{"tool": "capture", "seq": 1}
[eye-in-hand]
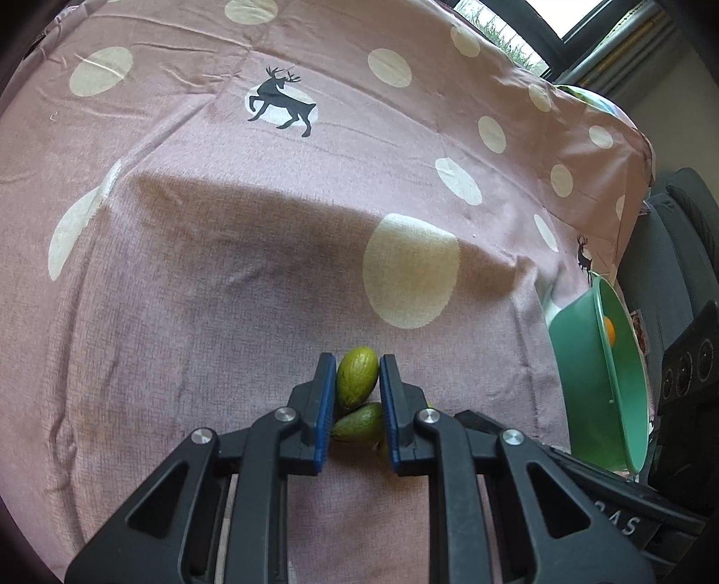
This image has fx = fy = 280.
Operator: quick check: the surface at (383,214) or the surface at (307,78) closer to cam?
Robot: The surface at (383,214)
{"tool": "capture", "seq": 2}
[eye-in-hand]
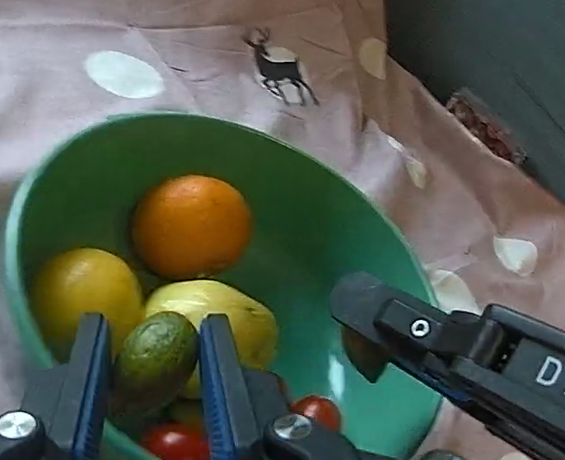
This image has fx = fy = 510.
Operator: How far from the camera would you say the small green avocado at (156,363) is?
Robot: 0.116 metres
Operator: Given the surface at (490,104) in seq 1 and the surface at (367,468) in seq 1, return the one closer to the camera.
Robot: The surface at (367,468) in seq 1
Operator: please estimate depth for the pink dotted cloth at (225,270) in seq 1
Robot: 0.108 metres
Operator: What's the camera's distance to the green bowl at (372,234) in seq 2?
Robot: 0.284 metres
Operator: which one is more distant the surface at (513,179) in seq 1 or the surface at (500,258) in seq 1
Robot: The surface at (513,179) in seq 1
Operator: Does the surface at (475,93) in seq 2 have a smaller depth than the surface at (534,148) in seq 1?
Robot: Nope
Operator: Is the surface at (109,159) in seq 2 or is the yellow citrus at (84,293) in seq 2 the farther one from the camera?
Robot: The surface at (109,159) in seq 2
